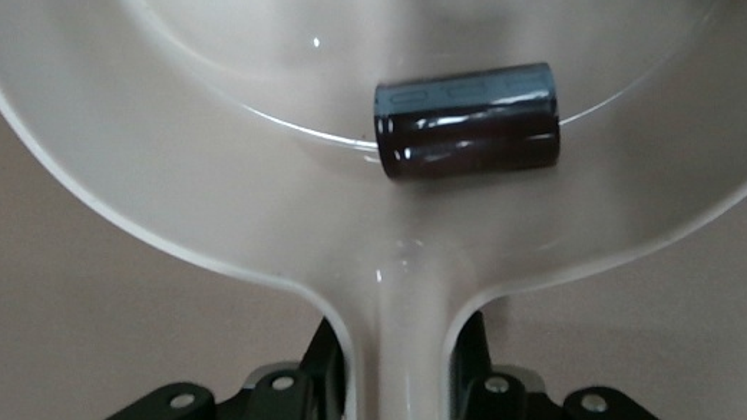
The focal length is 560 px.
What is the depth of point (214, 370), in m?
0.24
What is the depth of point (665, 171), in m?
0.15
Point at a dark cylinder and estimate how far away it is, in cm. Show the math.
Pixel: (469, 119)
Endpoints: (376, 133), (559, 113)
Apparent span = sqrt((559 - 376)**2 + (133 - 113)**2) = 184 px
Actual span ~ 5.6 cm
Depth = focal length * actual span / apparent span = 560 * 5.6 / 184 = 17.0 cm
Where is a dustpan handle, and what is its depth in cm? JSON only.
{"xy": [406, 377], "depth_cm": 14.1}
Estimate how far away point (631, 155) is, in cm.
16.3
